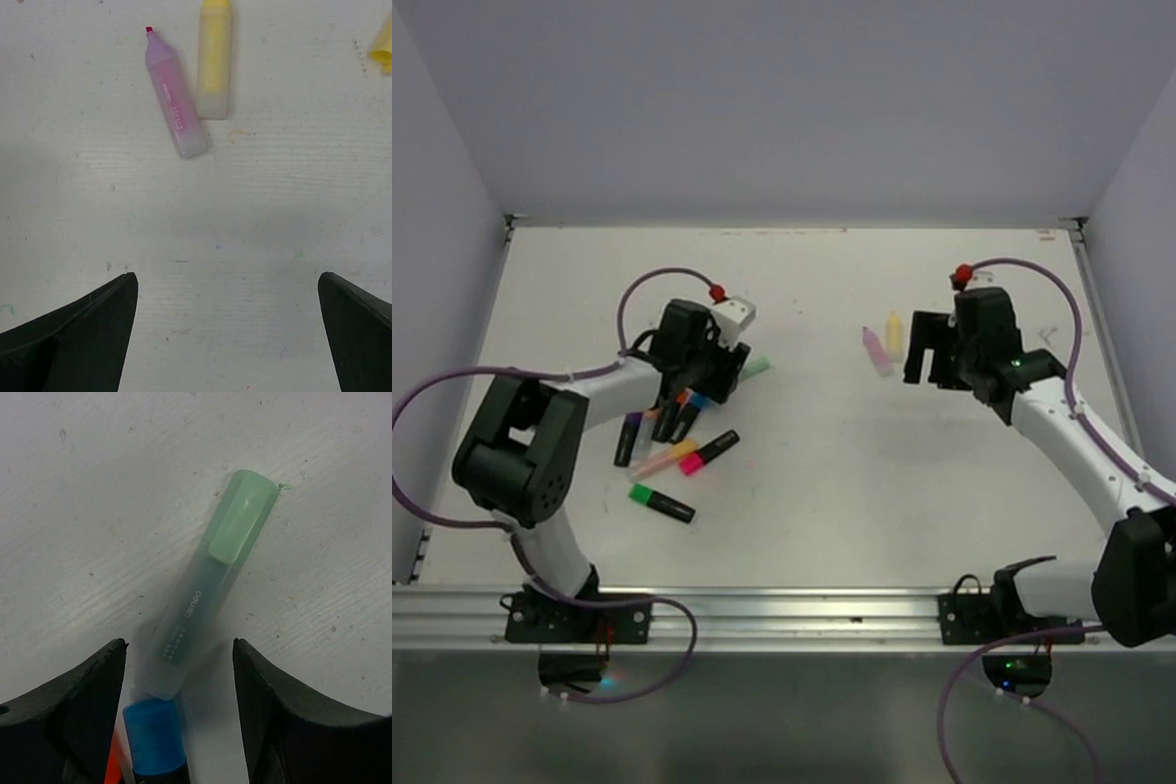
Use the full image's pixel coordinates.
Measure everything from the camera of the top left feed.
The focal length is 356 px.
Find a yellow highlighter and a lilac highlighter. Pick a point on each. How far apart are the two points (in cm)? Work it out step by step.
Yellow highlighter: at (215, 63), depth ≈ 25.6 cm
Lilac highlighter: at (174, 104), depth ≈ 26.2 cm
Gap across the image ≈ 4.1 cm
Depth gap = 26.2 - 25.6 = 0.6 cm
Distance = √(gap across the image² + depth gap²) = √(4.1² + 0.6²) = 4.1 cm
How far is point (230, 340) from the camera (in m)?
0.28
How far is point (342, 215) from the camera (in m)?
0.26
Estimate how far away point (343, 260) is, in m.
0.27
